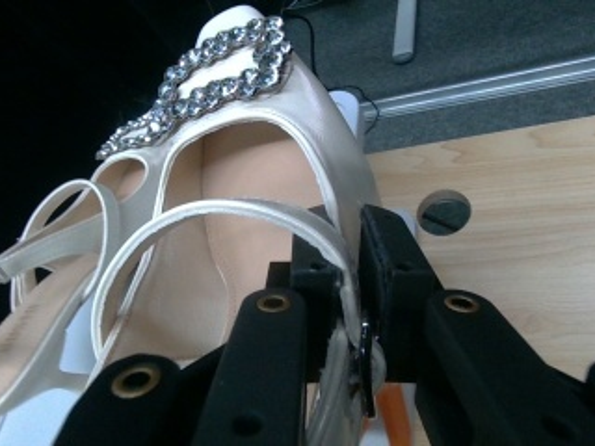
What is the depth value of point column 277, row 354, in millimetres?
That's 60 mm.
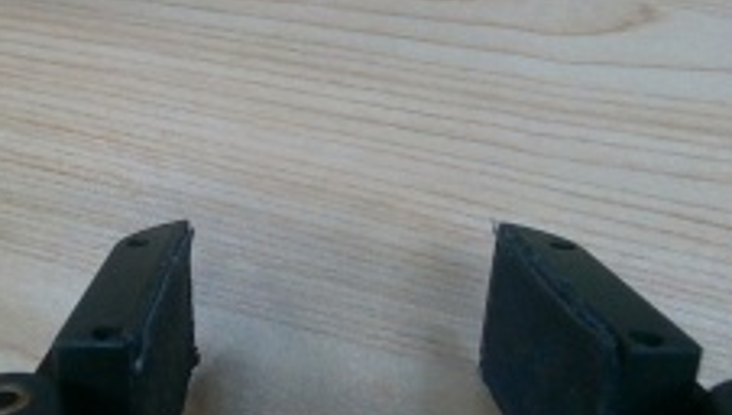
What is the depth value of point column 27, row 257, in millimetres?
That's 118 mm.
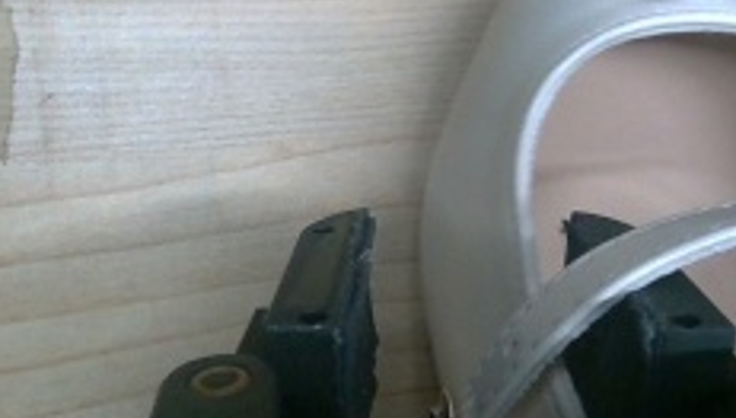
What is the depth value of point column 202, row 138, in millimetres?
That's 143 mm.
